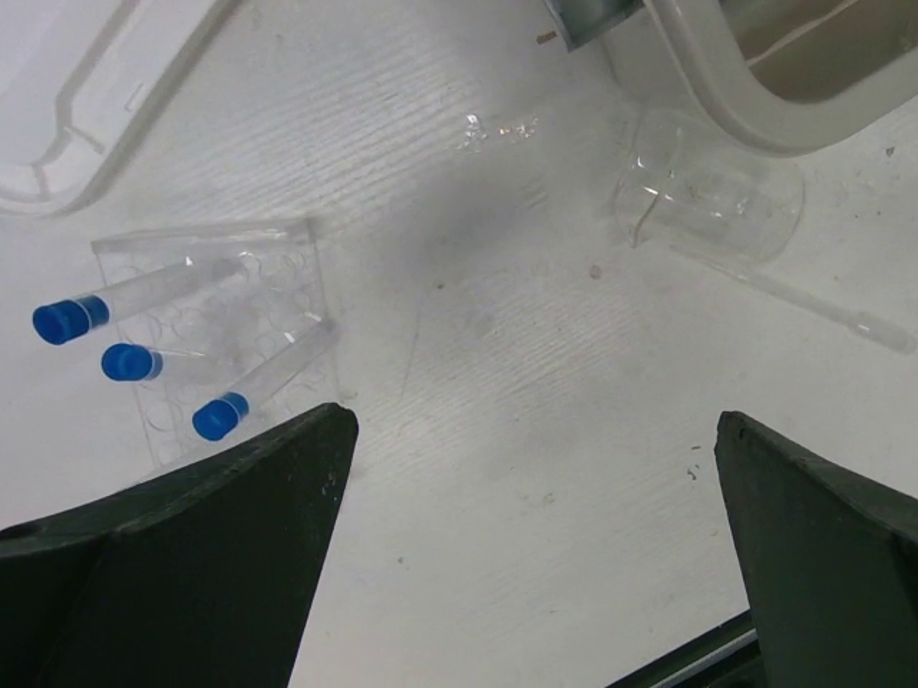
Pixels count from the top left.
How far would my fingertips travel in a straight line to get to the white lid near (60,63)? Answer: around 0.252 m
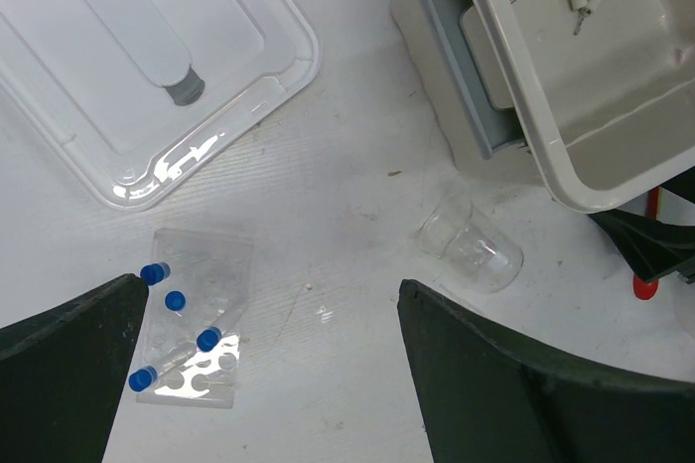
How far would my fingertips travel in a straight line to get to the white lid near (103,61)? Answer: around 0.273 m
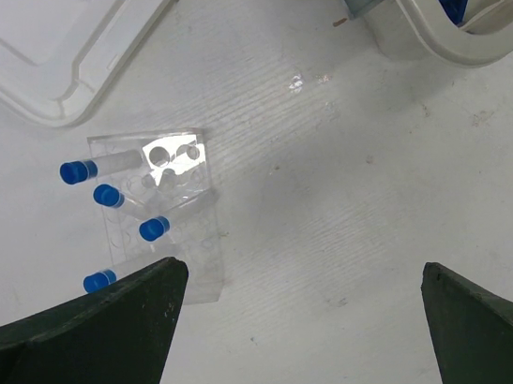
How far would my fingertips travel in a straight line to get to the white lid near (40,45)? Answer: around 0.287 m
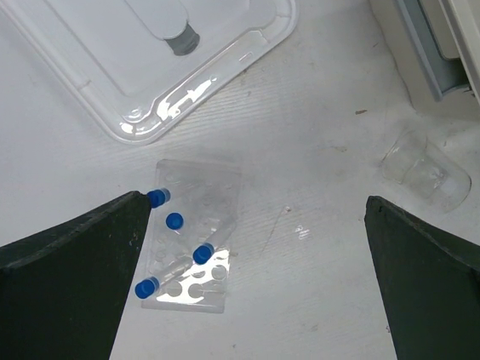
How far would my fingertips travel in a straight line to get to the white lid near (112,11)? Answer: around 0.276 m
